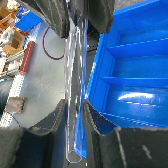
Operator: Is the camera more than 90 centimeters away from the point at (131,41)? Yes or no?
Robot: no
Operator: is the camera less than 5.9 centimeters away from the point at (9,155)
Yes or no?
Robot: yes
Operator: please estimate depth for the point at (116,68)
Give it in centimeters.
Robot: 38.4 centimeters
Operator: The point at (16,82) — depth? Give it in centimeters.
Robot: 75.9 centimeters
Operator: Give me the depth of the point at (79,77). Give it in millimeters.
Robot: 119 millimeters
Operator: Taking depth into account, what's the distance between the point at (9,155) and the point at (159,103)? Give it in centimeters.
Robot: 31.6 centimeters
